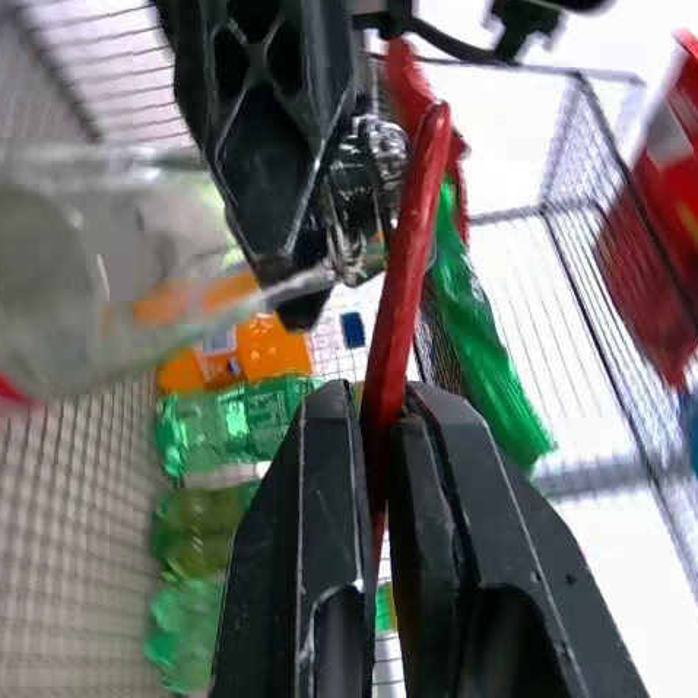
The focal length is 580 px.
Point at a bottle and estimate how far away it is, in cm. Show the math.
Position in the image: (208, 431)
Edges: (232, 387), (245, 462)
Span in pixels = √((245 − 232)² + (462 − 387)²) = 76 px
Actual span ≈ 5.6 cm
Distance from the camera = focal length × actual span ÷ span in pixels = 580 × 5.6 ÷ 76 = 42.7 cm
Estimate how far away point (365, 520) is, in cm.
6.4
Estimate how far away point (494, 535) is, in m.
0.061
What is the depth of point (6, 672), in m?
0.218
